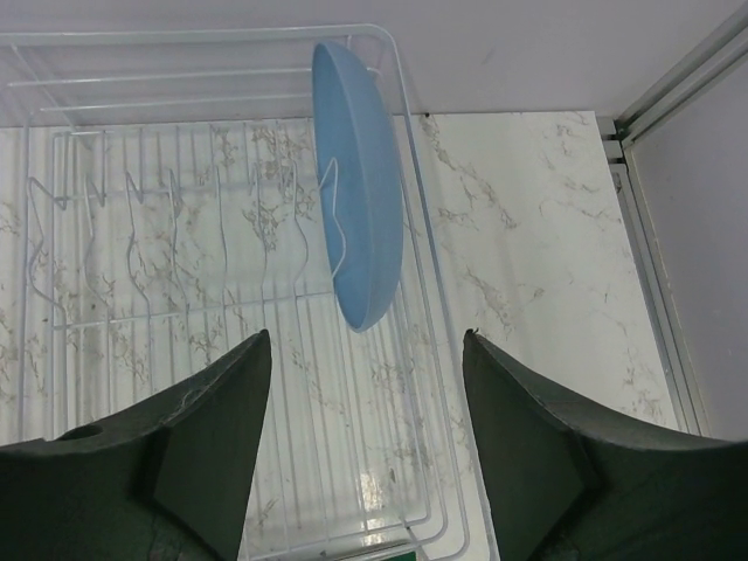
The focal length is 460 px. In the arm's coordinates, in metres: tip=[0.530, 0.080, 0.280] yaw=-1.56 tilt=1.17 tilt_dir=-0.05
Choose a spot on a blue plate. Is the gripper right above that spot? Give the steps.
Blue plate: pixel (354, 137)
Where the gripper would land: (329, 395)
Gap right in the picture ≈ 0.002 m
Gap up in the picture ≈ 0.117 m
Picture right, in the arm's axes = (cos(yaw), sin(yaw)) = (cos(-1.56), sin(-1.56)) = (0.011, -1.000)
Picture up, in the arm's axes = (-sin(yaw), cos(yaw)) = (1.000, 0.011)
Move = gap right · picture right + gap up · picture up = 0.002 · (0.011, -1.000) + 0.117 · (1.000, 0.011) = (0.117, -0.001) m
New position = tip + move = (0.530, 0.080) + (0.117, -0.001) = (0.647, 0.079) m
Distance to move = √(0.117² + (-0.001)²) = 0.117 m
Lined up (within 0.02 m)? 0.117 ≥ 0.02, so no
